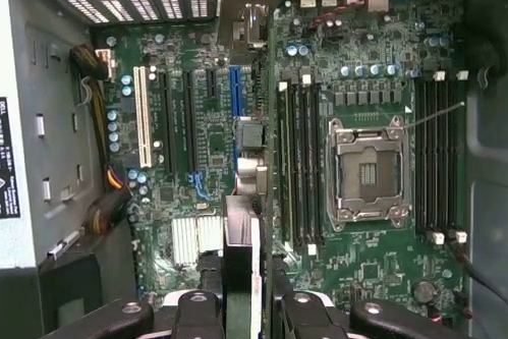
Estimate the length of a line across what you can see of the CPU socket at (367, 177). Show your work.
Real size: about 8.2 cm
Edges: (366, 128), (369, 220)
Apparent size = sqrt((369 - 366)^2 + (220 - 128)^2) = 92 px
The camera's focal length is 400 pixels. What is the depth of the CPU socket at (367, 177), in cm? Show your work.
Distance = focal length * real size / apparent size = 400 * 8.2 / 92 = 35.7 cm
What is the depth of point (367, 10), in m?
0.321
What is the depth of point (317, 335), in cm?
8.7
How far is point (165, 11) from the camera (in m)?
0.311
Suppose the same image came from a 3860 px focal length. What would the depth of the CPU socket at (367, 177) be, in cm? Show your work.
Distance = focal length * real size / apparent size = 3860 * 8.2 / 92 = 344.0 cm
